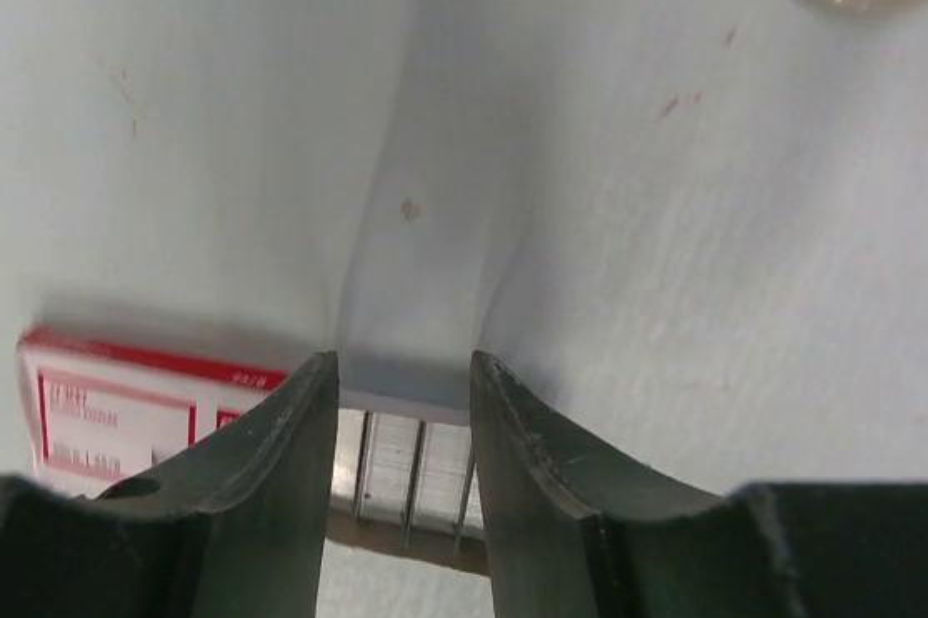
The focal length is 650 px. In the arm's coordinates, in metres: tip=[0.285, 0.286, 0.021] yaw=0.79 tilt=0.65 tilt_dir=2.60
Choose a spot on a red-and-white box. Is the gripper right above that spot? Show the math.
Red-and-white box: pixel (112, 407)
Where the gripper would land: (406, 360)
Offset right in the image ≈ -0.079 m
Offset up in the image ≈ -0.017 m
Image right, in the arm's axes = (cos(yaw), sin(yaw)) = (cos(0.79), sin(0.79)) = (0.704, 0.710)
Image up, in the arm's axes = (-sin(yaw), cos(yaw)) = (-0.710, 0.704)
Move = offset right · image right + offset up · image up = -0.079 · (0.704, 0.710) + (-0.017) · (-0.710, 0.704) = (-0.044, -0.068) m
Target = tip + move = (0.285, 0.286) + (-0.044, -0.068) = (0.241, 0.218) m
Distance to move = √((-0.044)² + (-0.068)²) = 0.081 m
Lined up (within 0.02 m)? 0.081 ≥ 0.02, so no
